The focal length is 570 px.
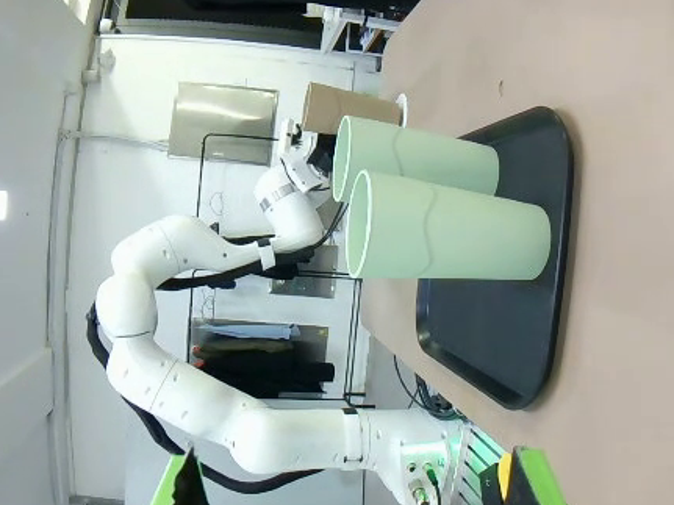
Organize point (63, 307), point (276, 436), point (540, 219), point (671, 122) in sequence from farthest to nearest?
point (63, 307), point (276, 436), point (540, 219), point (671, 122)

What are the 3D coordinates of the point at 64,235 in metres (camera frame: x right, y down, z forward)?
(-2.044, -0.160, 3.949)

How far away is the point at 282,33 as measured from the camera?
4463 mm

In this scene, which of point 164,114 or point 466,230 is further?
point 164,114

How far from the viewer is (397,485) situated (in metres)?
0.95

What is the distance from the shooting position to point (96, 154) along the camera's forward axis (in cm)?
418.3

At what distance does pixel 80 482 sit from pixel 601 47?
4743 millimetres

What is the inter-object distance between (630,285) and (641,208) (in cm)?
5.1

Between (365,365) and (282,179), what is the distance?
330.1 cm

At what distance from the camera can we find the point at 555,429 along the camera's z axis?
1.342 feet

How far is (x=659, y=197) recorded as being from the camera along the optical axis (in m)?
0.32

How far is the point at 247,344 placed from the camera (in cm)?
395.6

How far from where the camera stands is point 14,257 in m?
3.21

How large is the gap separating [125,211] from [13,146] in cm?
125.4

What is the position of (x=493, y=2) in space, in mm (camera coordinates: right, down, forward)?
(176, -290, 595)

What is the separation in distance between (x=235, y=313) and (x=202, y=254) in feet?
10.44

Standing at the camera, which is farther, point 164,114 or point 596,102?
point 164,114

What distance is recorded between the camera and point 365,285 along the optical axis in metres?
1.15

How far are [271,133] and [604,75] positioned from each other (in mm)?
4128

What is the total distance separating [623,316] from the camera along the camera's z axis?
34.5 centimetres

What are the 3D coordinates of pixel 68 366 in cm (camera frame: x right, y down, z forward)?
(-212.2, 86.0, 406.3)

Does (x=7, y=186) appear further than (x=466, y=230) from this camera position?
Yes

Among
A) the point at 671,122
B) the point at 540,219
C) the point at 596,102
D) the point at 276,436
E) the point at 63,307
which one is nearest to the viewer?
the point at 671,122
